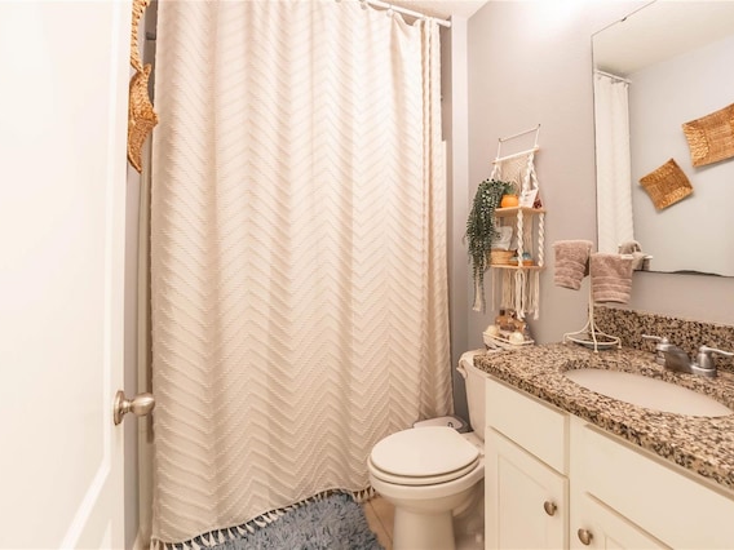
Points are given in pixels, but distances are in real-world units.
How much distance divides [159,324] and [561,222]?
5.47ft

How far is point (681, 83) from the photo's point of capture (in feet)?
3.95

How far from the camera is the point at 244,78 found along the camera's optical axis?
1.67 meters

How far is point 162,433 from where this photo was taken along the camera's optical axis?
153 cm

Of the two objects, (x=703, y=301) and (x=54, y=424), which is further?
(x=703, y=301)

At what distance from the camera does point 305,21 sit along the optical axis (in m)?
1.77

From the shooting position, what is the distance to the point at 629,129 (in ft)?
4.40

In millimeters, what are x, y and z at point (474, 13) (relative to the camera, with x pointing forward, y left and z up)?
(2096, -580, 1404)

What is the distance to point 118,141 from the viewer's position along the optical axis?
2.30 feet

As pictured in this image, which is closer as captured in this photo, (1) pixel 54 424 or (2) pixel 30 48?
(2) pixel 30 48

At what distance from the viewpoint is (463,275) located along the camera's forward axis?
2152mm

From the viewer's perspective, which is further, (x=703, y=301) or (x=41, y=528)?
(x=703, y=301)

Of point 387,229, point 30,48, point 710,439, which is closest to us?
point 30,48

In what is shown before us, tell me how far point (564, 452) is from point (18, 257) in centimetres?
104

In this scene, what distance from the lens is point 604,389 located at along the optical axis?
3.78ft

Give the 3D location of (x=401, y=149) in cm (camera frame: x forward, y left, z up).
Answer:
(197, -17, 63)

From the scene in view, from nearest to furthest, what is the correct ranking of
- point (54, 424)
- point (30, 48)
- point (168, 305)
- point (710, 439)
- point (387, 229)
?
1. point (30, 48)
2. point (54, 424)
3. point (710, 439)
4. point (168, 305)
5. point (387, 229)

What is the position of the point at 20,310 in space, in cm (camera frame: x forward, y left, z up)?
(38, 33, -3)

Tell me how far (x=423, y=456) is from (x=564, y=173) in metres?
1.25

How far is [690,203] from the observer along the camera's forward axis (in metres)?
1.18

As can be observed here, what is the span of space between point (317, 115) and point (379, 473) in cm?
151

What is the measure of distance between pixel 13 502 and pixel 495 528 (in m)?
1.19

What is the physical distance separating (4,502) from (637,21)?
191 cm
